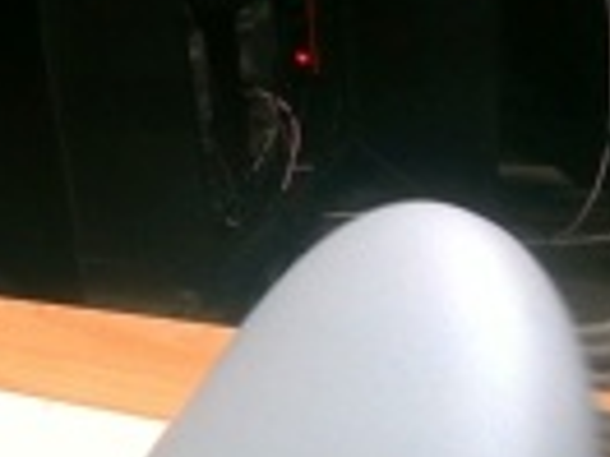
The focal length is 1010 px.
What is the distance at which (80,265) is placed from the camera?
1482mm

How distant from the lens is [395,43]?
5.507 feet

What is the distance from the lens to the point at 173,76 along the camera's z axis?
1572mm

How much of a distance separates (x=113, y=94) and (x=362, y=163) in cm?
55.3

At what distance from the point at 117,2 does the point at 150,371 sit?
109.9 centimetres

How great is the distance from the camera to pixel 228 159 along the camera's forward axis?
179.3 cm

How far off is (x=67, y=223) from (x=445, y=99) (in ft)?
2.033

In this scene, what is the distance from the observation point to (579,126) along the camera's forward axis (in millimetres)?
1705

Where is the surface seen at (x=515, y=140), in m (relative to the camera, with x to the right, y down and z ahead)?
(0.324, -0.134, 1.703)

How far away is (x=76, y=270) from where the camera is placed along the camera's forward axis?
1.483 m

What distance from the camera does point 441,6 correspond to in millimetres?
1589

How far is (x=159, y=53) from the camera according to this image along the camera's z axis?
1.537 metres

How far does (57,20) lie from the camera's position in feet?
4.476

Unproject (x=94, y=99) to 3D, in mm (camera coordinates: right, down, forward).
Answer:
(-305, -187, 1448)

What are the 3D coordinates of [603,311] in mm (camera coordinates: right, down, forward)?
(462, 137, 1692)
